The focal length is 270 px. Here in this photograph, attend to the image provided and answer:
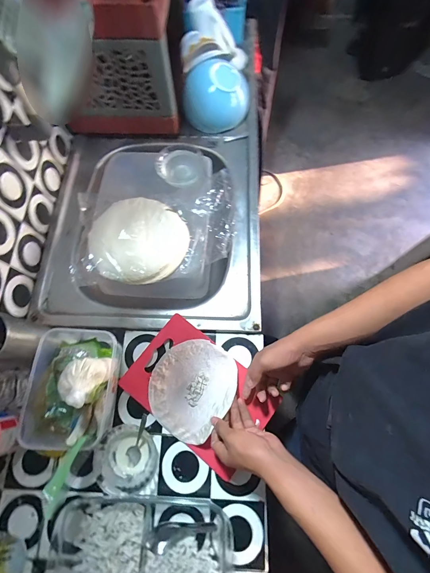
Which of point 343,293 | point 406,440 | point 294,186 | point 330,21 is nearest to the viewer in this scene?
point 406,440

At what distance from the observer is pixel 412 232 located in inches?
63.27

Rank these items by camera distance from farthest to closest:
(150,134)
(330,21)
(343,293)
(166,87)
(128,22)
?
(330,21), (343,293), (150,134), (166,87), (128,22)

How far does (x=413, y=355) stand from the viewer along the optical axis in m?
0.278

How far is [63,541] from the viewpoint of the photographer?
48.3 centimetres

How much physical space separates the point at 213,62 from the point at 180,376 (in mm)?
732

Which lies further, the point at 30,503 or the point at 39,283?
the point at 39,283

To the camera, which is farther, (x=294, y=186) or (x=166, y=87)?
(x=294, y=186)

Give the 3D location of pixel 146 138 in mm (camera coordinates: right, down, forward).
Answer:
(-186, -401, 732)

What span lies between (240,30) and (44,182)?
0.708 meters

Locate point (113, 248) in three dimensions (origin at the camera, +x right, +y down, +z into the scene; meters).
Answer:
(-0.213, -0.080, 0.565)

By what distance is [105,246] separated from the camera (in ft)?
1.868

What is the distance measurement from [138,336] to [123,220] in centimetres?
25.4

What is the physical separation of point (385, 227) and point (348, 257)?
0.311m

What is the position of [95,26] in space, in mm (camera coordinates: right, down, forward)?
(-221, -480, 498)

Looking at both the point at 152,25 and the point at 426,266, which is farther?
the point at 152,25

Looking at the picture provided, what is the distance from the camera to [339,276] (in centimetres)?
153.0

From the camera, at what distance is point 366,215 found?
162.7 centimetres

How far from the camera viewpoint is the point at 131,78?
23.17 inches

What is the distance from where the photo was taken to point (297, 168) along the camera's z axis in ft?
6.028

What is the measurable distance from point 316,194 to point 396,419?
63.44 inches

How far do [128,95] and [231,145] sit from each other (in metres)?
0.272

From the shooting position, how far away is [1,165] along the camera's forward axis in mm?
520
